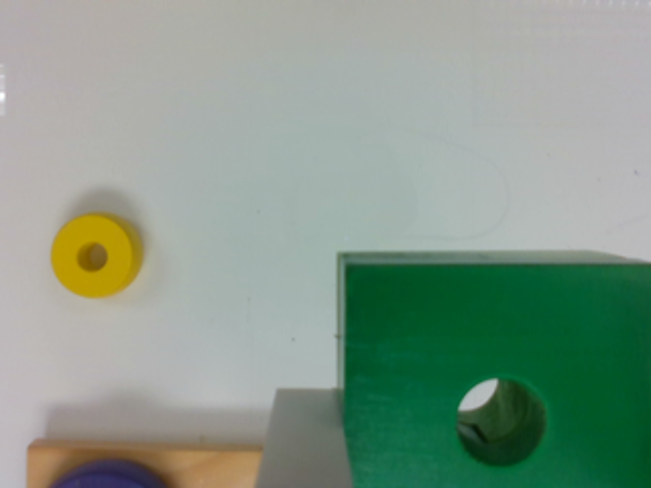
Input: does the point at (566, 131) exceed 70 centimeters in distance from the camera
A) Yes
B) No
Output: B
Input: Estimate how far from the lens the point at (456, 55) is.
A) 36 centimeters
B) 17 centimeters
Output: A
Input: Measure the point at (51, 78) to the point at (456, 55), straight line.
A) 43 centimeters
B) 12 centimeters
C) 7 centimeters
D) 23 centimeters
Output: D
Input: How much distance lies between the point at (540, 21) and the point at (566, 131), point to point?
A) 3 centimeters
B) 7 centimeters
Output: B
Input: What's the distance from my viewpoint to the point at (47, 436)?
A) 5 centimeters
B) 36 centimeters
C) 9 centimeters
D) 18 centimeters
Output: B
